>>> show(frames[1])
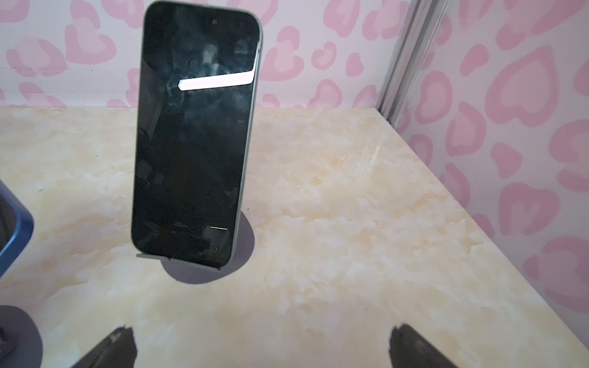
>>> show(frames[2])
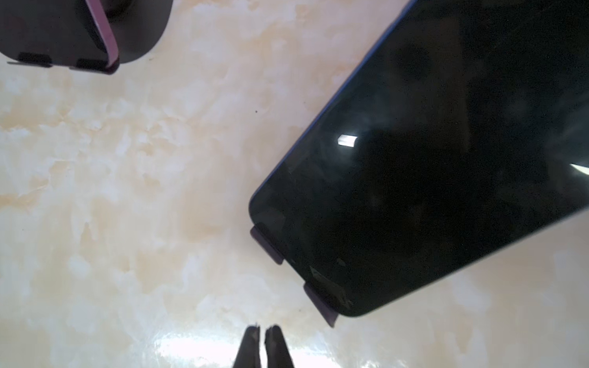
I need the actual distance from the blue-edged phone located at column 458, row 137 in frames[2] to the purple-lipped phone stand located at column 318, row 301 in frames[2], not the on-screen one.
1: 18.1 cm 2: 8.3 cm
2
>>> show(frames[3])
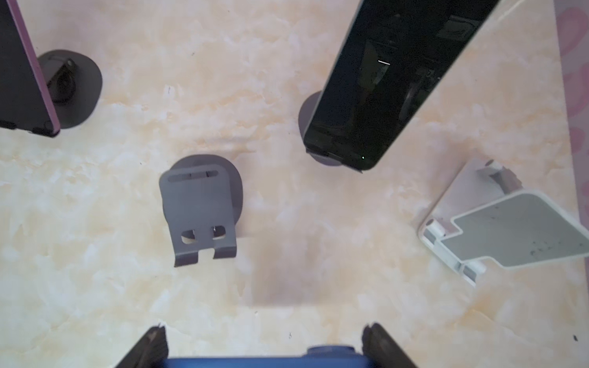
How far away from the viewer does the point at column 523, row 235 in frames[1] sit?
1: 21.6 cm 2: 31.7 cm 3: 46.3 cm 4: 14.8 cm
2
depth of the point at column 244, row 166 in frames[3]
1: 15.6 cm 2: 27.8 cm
2
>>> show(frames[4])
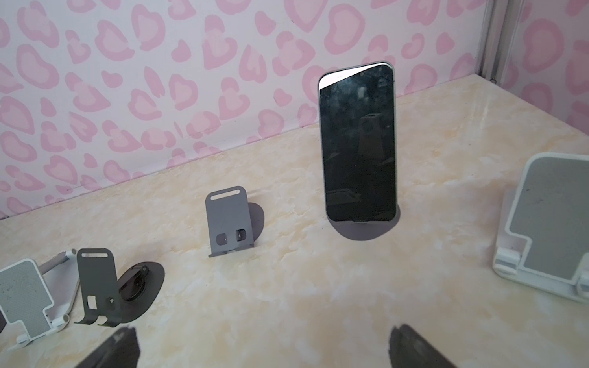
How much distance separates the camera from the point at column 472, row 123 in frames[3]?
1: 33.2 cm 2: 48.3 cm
1
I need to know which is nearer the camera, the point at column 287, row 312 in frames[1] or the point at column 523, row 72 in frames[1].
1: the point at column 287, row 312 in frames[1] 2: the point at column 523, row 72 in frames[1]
1
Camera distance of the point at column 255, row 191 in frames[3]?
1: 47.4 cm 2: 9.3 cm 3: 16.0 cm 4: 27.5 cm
4
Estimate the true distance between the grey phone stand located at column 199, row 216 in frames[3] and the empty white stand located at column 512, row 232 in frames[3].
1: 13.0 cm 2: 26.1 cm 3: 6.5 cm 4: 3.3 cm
2
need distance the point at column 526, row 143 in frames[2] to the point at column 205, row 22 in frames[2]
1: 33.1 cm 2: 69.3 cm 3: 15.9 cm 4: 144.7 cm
3
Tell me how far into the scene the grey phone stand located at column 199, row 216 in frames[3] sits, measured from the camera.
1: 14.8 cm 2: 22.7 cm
2
